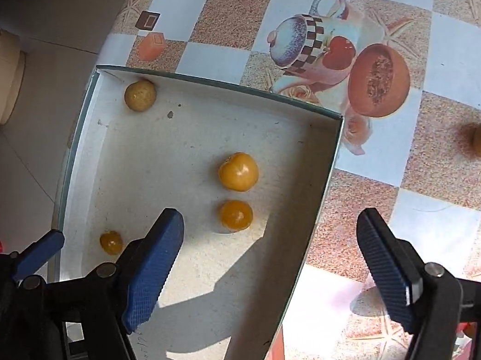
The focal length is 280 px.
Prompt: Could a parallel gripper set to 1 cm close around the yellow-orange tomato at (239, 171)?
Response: no

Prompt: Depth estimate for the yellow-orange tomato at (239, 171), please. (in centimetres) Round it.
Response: From where the picture was taken, the yellow-orange tomato at (239, 171) is about 17 cm away.

